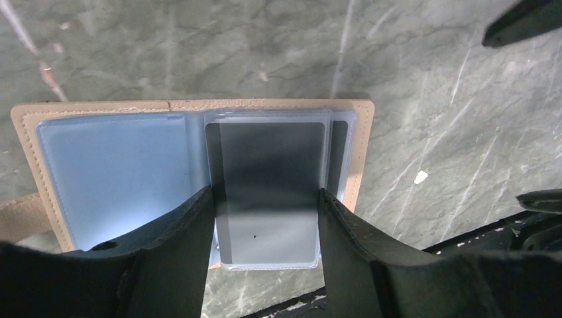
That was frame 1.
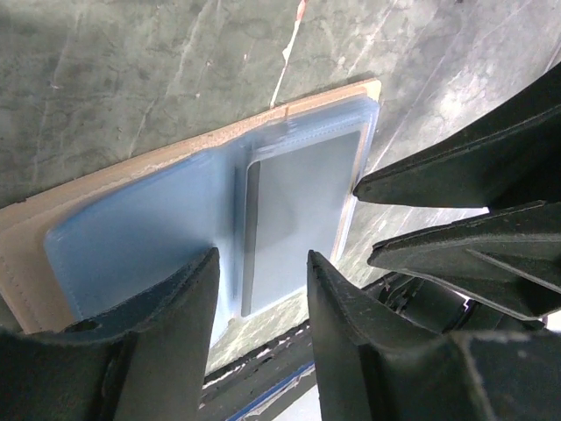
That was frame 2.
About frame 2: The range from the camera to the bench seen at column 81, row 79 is 0.085 meters.
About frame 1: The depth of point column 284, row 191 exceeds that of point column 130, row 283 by 0.082 meters.
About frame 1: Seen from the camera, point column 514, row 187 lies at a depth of 0.221 meters.
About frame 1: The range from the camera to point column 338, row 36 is 0.134 meters.
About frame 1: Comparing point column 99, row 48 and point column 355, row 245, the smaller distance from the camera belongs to point column 355, row 245.
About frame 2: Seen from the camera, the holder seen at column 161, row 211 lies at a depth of 0.114 meters.
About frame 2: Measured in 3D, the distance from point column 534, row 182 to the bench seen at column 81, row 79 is 0.182 meters.
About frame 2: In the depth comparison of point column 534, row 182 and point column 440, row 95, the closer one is point column 534, row 182.
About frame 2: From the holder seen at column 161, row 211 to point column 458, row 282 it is 0.126 meters.
